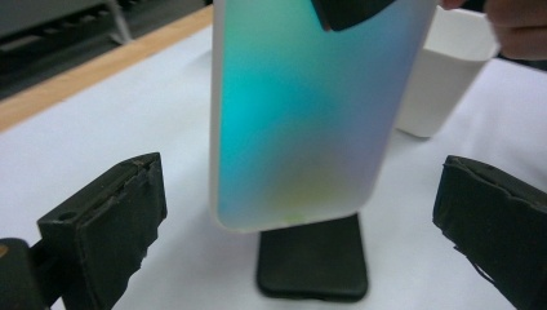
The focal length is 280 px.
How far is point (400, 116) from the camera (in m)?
0.285
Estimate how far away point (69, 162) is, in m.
0.269
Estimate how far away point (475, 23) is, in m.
0.275
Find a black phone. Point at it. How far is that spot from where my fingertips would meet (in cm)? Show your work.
Where the fingertips would meet: at (297, 173), depth ≈ 11.4 cm
Black phone: at (312, 265), depth ≈ 19.5 cm
Ahead = object depth − fingertip depth = 19.5 − 11.4 = 8.1 cm
Right of the fingertips ≈ 1.8 cm
Down from the fingertips ≈ 6.9 cm
Straight-line distance = √(ahead² + right² + down²) = √(8.1² + 1.8² + 6.9²) = 10.8 cm
